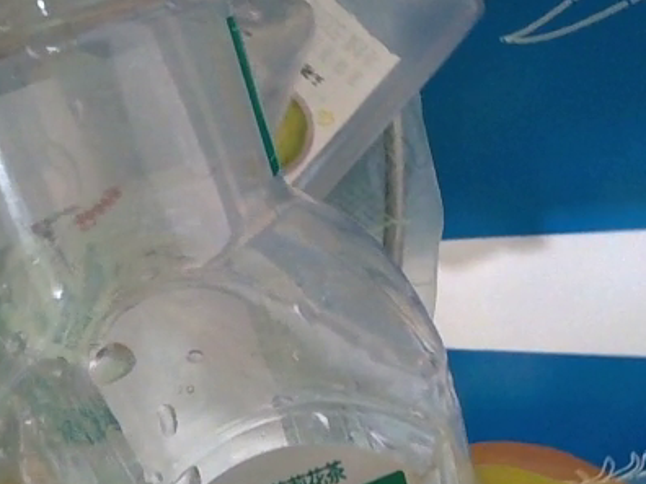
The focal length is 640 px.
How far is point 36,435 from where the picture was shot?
0.07 m

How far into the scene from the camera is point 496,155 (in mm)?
369

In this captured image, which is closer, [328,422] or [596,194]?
[328,422]

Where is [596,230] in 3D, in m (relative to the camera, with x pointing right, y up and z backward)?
(0.157, 0.006, -0.388)

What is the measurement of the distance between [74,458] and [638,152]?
13.25 inches

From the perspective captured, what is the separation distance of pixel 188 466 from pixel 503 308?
423mm

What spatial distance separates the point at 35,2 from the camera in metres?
0.09

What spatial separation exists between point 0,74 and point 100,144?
0.02 meters

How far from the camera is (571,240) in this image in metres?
0.40

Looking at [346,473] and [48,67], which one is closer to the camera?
[346,473]

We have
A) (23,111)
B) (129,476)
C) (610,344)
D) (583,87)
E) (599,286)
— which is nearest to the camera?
(129,476)

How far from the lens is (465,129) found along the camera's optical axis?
361 millimetres

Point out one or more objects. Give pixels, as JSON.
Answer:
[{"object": "clear bottle", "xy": [227, 409]}]

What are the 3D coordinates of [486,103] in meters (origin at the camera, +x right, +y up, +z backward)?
(0.084, 0.072, -0.345)

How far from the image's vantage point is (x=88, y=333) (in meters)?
0.07

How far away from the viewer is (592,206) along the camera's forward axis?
0.38m

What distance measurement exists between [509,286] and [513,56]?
176 mm

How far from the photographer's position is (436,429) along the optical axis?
7.5cm
